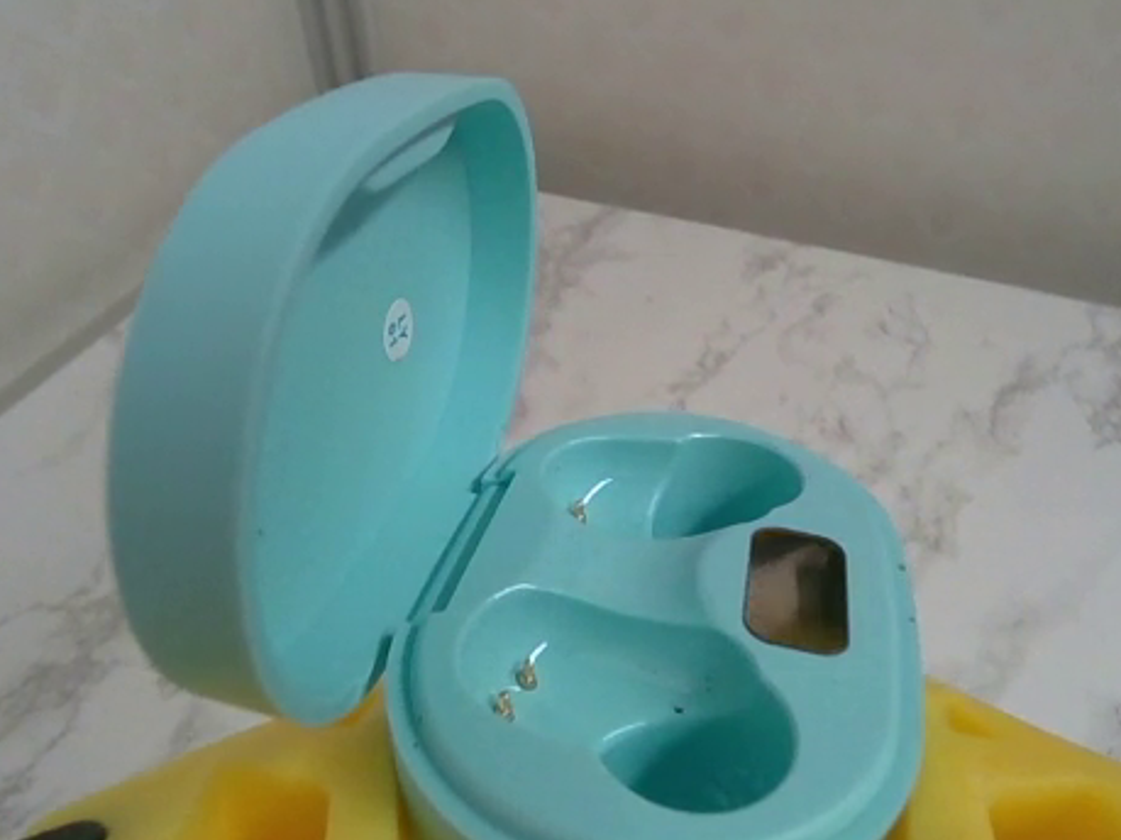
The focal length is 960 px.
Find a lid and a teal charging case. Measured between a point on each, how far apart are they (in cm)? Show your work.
Lid: pixel (328, 340), depth ≈ 7.9 cm
Teal charging case: pixel (633, 623), depth ≈ 7.6 cm
Difference across the image ≈ 3.4 cm
Depth difference = 7.9 - 7.6 = 0.3 cm
Straight-line distance = √(difference across the image² + depth difference²) = √(3.4² + 0.3²) = 3.4 cm
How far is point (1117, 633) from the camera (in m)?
0.424
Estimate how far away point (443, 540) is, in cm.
9.0
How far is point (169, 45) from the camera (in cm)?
61.6
